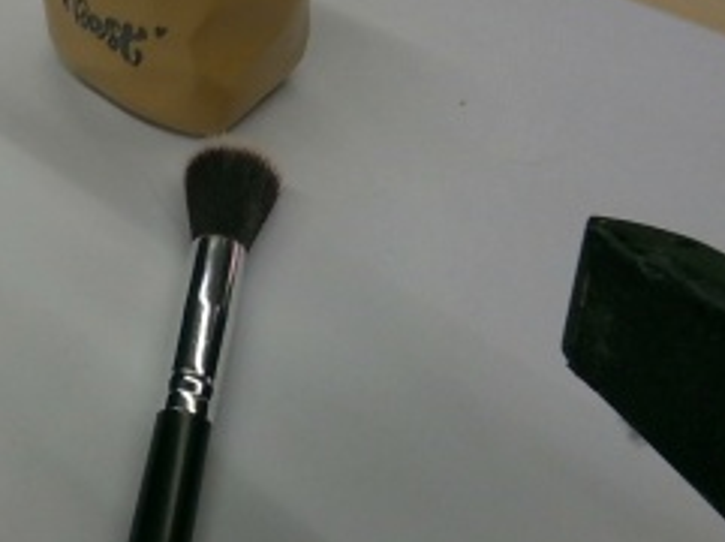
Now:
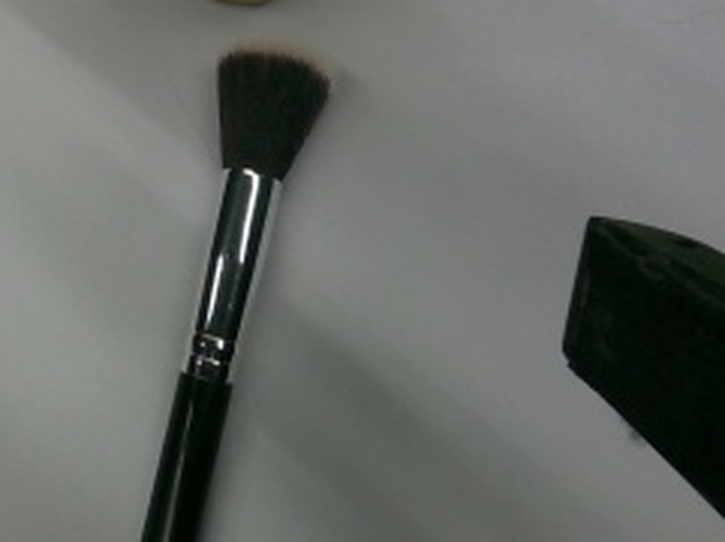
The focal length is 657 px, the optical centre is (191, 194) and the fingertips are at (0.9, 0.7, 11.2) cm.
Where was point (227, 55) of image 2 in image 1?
[196, 156]
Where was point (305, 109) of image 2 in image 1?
[264, 194]
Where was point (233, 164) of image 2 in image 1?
[203, 234]
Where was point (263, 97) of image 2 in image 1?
[229, 180]
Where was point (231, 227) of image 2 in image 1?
[206, 280]
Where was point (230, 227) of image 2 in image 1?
[205, 280]
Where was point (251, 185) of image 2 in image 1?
[222, 246]
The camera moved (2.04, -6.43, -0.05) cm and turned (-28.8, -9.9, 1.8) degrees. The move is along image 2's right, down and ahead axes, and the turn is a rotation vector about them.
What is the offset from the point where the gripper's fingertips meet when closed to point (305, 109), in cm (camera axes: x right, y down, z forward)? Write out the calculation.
In image 1: (264, 194)
Lens distortion: small
Corrected for the turn = (264, 194) rotated by (28.8, 9.9, -1.8) degrees = (399, -181)
Parallax in y = -181 - 109 = -290 px
Pixels from centre = -181 - 194 = -375 px
Depth = (focal length * move down - pixels from centre * move ahead) / parallax = (657 * (-6.43) - (-375) * (-0.05)) / (-290) = (-4224.51 - 18.75) / (-290) = -4243.26 / (-290) = 14.6 cm
Right of the camera = (x - centre x) * depth / focal length = (305 - 191) * 14.6 / 657 = 2.5 cm
Down from the camera = (y - centre y) * depth / focal length = (109 - 194) * 14.6 / 657 = -1.9 cm
Offset = (right, down, depth) - fingertips = (2.5, -1.9, 14.6) - (0.9, 0.7, 11.2) = (1.6, -2.6, 3.4) cm
Is that point where the fingertips would close? no
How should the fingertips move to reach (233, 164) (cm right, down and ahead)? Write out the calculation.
In image 1: (203, 234)
Lens distortion: small
Corrected for the turn = (203, 234) rotated by (28.8, 9.9, -1.8) degrees = (324, -123)
Parallax in y = -123 - 164 = -287 px
Pixels from centre = -123 - 194 = -317 px
Depth = (focal length * move down - pixels from centre * move ahead) / parallax = (657 * (-6.43) - (-317) * (-0.05)) / (-287) = (-4224.51 - 15.85) / (-287) = -4240.36 / (-287) = 14.8 cm
Right of the camera = (x - centre x) * depth / focal length = (233 - 191) * 14.8 / 657 = 0.9 cm
Down from the camera = (y - centre y) * depth / focal length = (164 - 194) * 14.8 / 657 = -0.7 cm
Offset = (right, down, depth) - fingertips = (0.9, -0.7, 14.8) - (0.9, 0.7, 11.2) = (0.0, -1.4, 3.6) cm
Is that point where the fingertips would close? no
